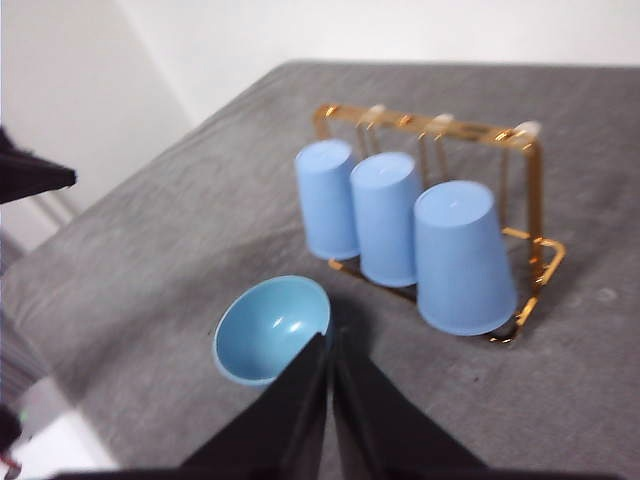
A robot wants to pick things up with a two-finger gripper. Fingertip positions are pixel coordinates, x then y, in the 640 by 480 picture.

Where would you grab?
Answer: [[379, 149], [393, 133]]

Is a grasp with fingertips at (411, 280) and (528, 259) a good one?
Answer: No

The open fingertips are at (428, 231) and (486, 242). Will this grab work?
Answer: No

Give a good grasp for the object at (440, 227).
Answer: [[408, 226], [512, 248]]

